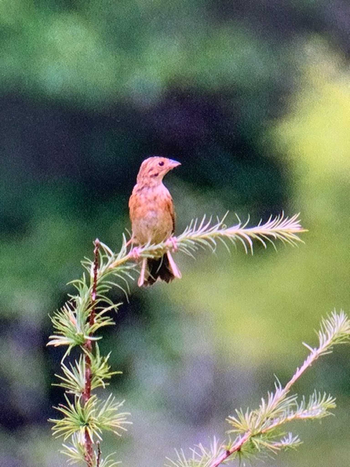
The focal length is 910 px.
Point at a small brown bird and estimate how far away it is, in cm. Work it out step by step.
Location: (153, 218)
Edges: (152, 157), (155, 281)
Apparent span = sqrt((155 - 152)^2 + (281 - 157)^2) = 124 px
Actual span ≈ 14.0 cm
Depth = focal length * actual span / apparent span = 910 * 14.0 / 124 = 102.7 cm
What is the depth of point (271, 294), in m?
1.10
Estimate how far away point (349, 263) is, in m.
1.10
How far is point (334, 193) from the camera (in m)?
1.10
